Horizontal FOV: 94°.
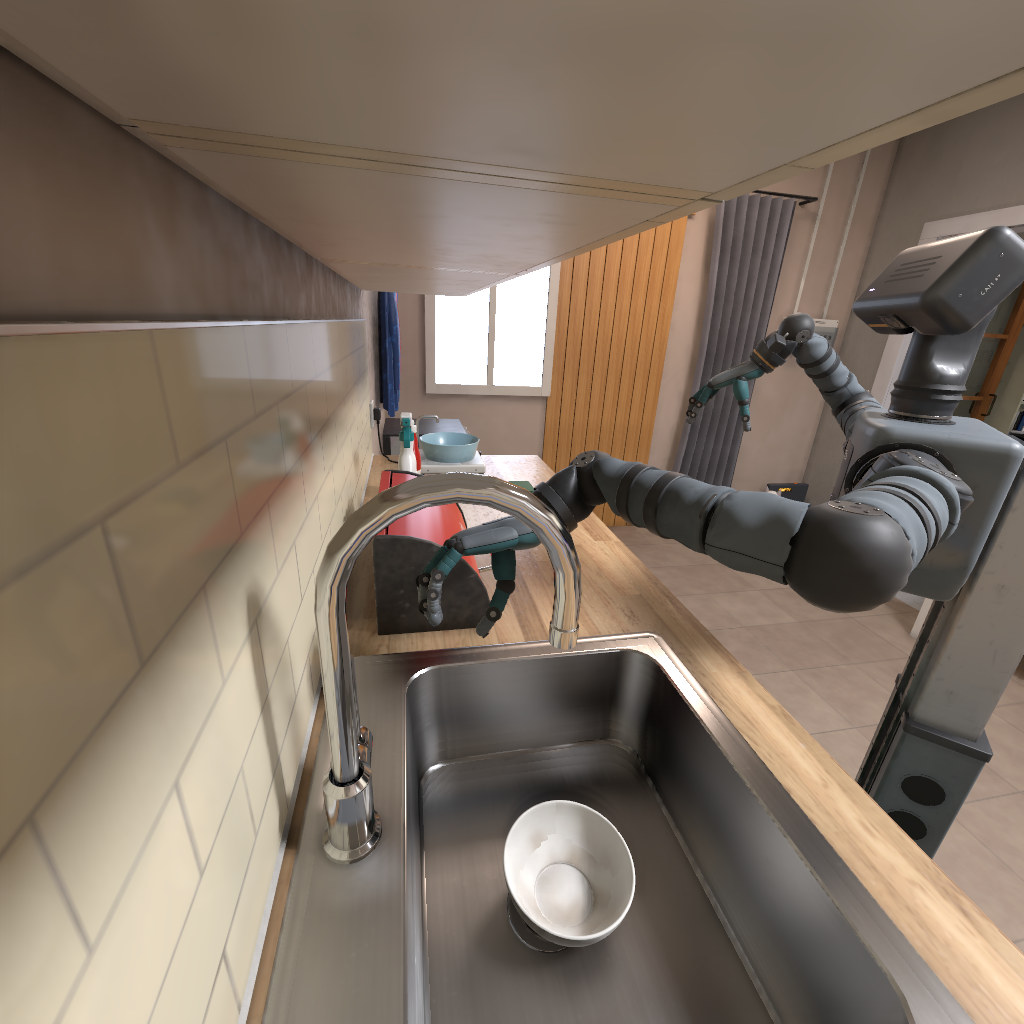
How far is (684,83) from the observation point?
15.8 centimetres

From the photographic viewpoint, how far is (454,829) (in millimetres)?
640

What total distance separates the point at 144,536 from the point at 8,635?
0.278 ft

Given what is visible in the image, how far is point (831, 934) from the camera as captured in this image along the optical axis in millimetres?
425

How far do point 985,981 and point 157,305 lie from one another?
0.756 metres

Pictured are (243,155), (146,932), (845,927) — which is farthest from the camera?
(845,927)

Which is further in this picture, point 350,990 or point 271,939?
point 271,939

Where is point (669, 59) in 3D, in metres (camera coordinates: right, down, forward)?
(0.048, -0.137, 0.144)

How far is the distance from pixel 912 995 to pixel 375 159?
68.1cm

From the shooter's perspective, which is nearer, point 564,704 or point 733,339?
point 564,704

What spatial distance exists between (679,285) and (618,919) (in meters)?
3.317

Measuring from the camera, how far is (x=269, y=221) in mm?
453

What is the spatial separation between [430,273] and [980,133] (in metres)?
3.588

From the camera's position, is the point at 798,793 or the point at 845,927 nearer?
the point at 845,927

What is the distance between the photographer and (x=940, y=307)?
0.531m

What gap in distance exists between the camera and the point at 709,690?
671mm

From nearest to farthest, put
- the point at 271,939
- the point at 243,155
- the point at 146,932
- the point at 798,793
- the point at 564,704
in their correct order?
1. the point at 146,932
2. the point at 243,155
3. the point at 271,939
4. the point at 798,793
5. the point at 564,704

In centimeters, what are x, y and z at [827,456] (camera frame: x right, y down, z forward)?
(236.9, -41.7, 358.7)

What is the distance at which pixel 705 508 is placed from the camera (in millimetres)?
396

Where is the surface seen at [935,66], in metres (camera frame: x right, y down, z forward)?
(0.124, -0.131, 0.140)

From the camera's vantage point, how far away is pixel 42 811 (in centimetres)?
16.2

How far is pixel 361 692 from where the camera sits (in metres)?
0.629

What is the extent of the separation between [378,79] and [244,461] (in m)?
0.283
